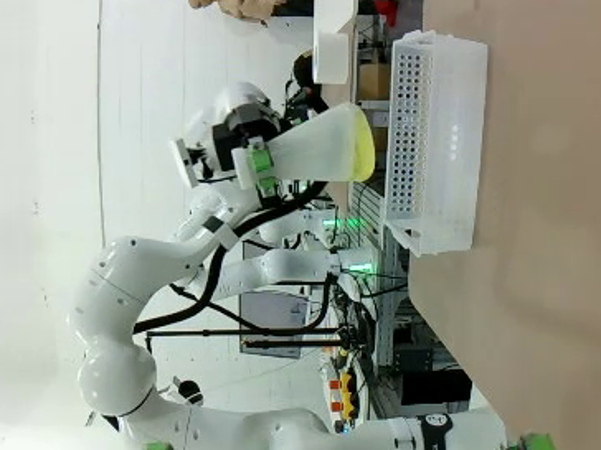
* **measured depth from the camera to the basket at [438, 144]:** 706 millimeters.
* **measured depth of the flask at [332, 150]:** 752 millimeters.
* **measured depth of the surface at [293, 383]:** 4001 millimeters.
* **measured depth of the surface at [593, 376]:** 462 millimeters.
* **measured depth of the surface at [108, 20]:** 4074 millimeters.
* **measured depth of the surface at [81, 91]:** 4174 millimeters.
